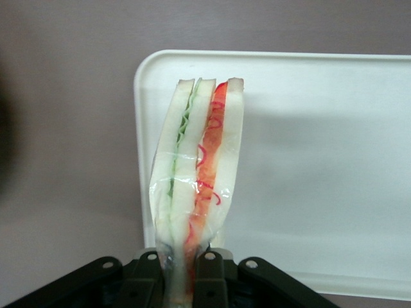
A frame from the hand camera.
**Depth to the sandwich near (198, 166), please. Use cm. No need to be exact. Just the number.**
12

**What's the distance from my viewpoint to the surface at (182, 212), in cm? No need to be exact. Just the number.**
12

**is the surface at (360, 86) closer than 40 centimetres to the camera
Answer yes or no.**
yes

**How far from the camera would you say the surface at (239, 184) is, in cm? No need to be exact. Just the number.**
27

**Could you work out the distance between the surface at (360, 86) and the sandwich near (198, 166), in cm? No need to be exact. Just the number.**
20

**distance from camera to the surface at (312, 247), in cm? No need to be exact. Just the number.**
29

